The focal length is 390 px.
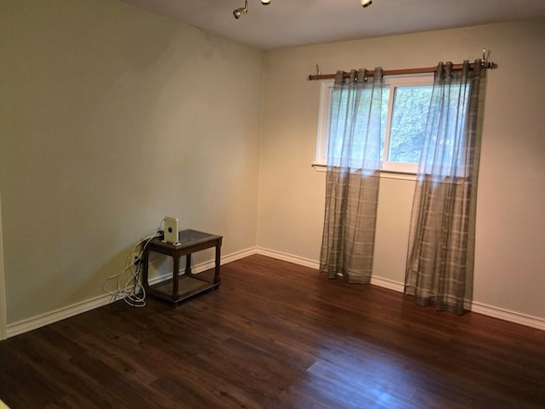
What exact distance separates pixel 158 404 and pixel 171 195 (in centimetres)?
194

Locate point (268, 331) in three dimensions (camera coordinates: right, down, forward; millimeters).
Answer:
(-28, 918, 2814)

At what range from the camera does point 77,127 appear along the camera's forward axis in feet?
8.97

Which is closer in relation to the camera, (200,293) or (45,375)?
(45,375)

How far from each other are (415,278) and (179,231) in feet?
7.24

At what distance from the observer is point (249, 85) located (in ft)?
13.8

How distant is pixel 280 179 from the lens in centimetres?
440

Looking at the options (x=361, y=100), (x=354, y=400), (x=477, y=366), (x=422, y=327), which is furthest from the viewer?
(x=361, y=100)

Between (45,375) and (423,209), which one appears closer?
(45,375)

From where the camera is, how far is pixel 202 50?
11.7 feet

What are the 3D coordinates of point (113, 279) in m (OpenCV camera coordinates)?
(-1.30, 0.61, 3.14)

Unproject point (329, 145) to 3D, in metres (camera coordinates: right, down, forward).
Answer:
(0.58, -0.60, 3.91)

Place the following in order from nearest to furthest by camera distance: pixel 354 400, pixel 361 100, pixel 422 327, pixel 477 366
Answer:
pixel 354 400, pixel 477 366, pixel 422 327, pixel 361 100

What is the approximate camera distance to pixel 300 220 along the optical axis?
14.1ft

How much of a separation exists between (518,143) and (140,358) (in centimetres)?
315

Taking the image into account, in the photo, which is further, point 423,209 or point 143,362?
point 423,209

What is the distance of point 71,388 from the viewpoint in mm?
2054

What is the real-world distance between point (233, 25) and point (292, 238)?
2295mm

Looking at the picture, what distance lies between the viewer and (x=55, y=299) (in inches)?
109

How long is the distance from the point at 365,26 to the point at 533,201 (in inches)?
76.5

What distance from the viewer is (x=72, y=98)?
2.67 m

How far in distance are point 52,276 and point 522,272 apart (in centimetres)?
357

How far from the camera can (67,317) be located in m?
2.83
